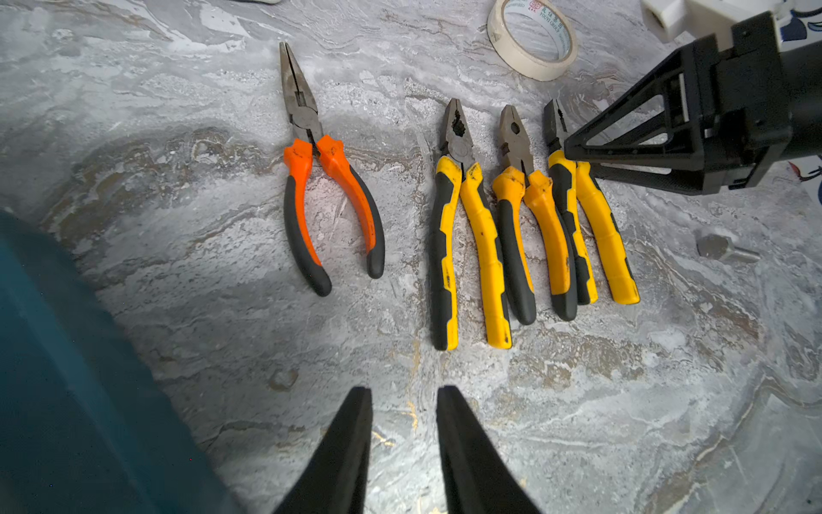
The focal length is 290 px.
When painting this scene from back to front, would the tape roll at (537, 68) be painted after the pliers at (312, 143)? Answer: no
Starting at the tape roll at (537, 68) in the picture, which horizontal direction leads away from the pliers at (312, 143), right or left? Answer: right
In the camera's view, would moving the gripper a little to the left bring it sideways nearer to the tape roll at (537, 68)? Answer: no
